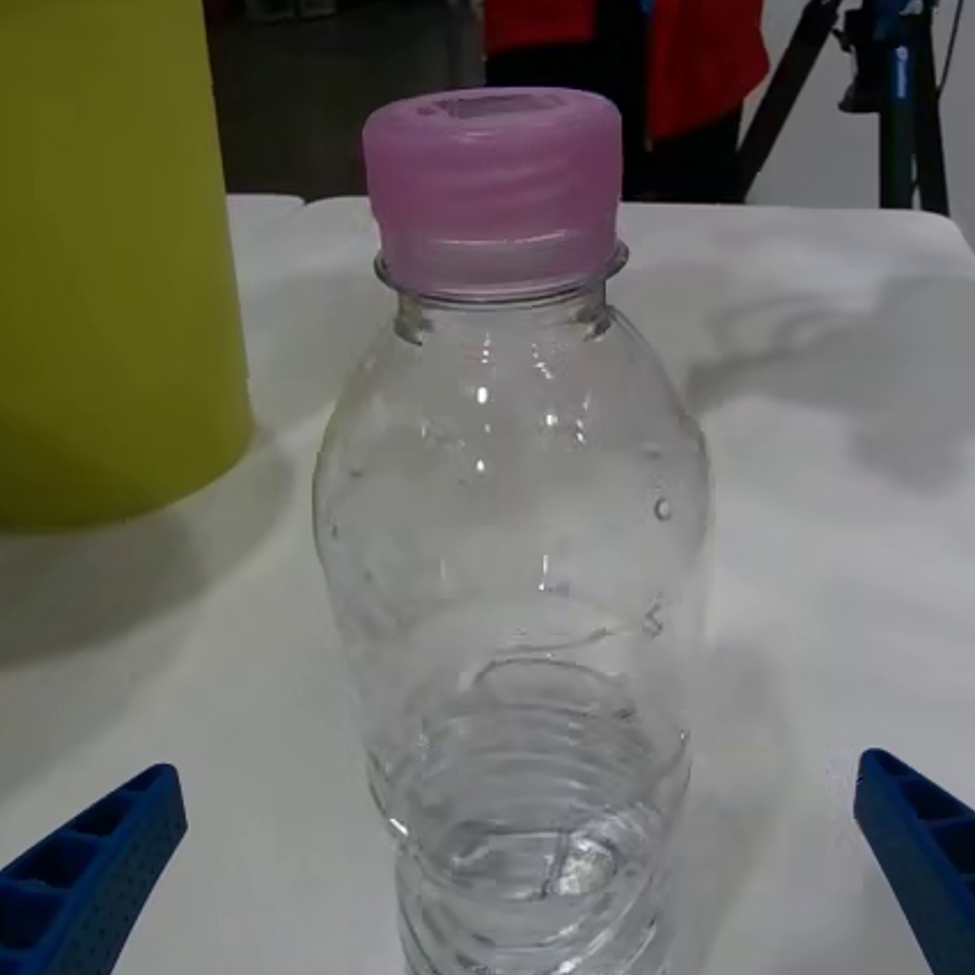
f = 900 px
**narrower than 20 millimetres, the pink cap?**
no

**I'd like the distance from the camera to the pink cap. A rough figure will do. Write numbers in words.**
one hundred four millimetres

**Find the distance between the bottle and the camera. A rough figure will do. Write numbers in words.**
one hundred twenty-one millimetres

